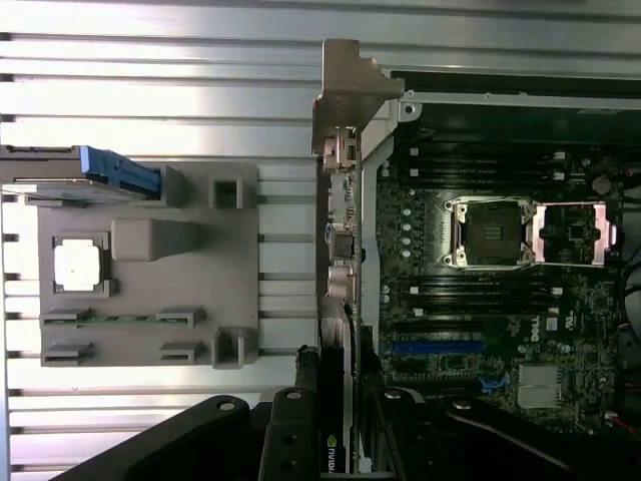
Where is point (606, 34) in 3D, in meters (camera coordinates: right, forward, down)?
(0.310, 0.421, -0.227)

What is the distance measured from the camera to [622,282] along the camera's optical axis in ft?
1.33

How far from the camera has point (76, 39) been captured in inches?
15.55

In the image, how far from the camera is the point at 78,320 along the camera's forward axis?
37.6 cm

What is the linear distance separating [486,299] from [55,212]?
0.44 meters

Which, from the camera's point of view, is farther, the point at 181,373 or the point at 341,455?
the point at 181,373

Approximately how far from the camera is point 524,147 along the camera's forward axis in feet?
1.30

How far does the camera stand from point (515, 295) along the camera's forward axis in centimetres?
40.4

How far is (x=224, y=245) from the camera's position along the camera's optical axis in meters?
0.40

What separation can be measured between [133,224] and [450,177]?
0.29 metres

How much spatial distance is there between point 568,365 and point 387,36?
39.4cm

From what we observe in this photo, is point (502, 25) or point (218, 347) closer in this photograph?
point (218, 347)

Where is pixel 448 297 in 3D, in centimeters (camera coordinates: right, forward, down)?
(13.1, 40.1, 5.3)

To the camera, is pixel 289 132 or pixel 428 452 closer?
pixel 428 452

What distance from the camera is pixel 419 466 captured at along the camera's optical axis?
74mm

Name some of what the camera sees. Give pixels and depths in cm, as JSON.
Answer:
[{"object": "motherboard", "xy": [501, 301], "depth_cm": 40.3}, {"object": "gpu", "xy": [341, 251], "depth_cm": 14.9}, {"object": "grey parts tray", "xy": [150, 272], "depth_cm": 39.9}]

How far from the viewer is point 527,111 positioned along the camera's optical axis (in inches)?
10.58

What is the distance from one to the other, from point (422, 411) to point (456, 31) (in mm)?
428
